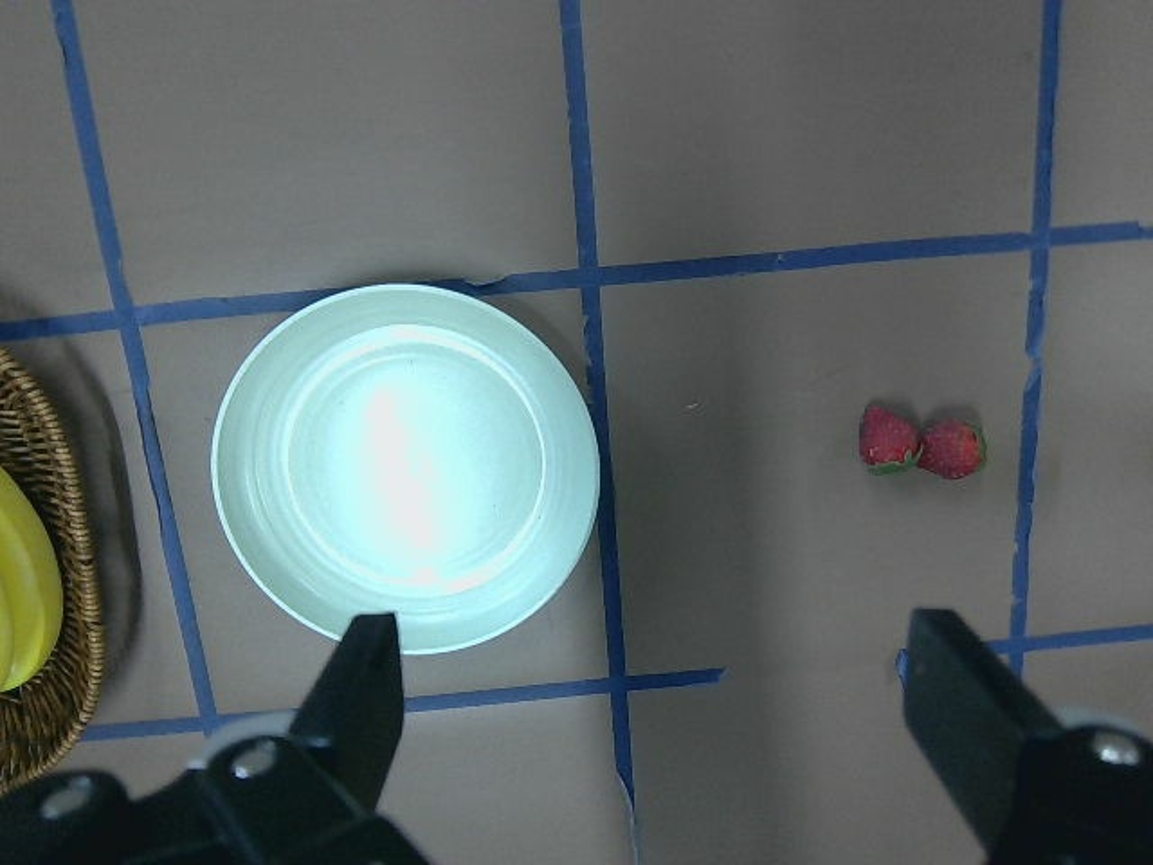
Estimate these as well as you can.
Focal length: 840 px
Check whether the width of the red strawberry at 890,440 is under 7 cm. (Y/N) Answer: Y
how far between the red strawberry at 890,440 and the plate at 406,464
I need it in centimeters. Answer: Approximately 25.5 cm.
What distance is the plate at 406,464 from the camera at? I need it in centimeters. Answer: Approximately 44.9 cm.
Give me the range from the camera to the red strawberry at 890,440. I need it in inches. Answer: It's about 17.3 in away.
